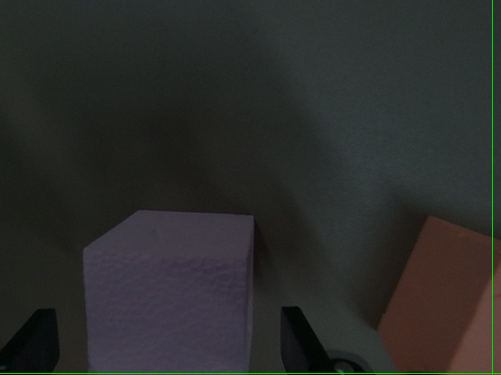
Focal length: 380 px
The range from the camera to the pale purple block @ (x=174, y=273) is 0.121 meters.
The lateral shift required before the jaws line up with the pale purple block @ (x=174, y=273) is 0.004 meters to the right.
